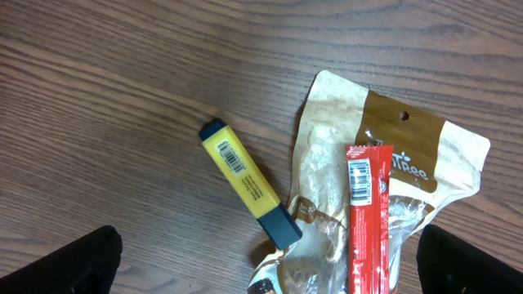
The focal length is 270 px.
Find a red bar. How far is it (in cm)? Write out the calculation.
Location: (369, 216)
Endpoints: (350, 219), (387, 219)
Apparent span = 387 - 350 = 37 px
Actual span ~ 2.8 cm
Depth = focal length * actual span / apparent span = 270 * 2.8 / 37 = 20.4 cm
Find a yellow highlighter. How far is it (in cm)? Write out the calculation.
Location: (248, 184)
Endpoints: (207, 123), (291, 243)
Apparent span = sqrt((291 - 207)**2 + (243 - 123)**2) = 146 px
Actual span ~ 11.7 cm
Depth = focal length * actual span / apparent span = 270 * 11.7 / 146 = 21.6 cm
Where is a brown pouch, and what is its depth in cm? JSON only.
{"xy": [409, 155], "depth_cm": 20.2}
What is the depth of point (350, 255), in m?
0.196
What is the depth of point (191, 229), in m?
0.235
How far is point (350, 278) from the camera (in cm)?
20.0
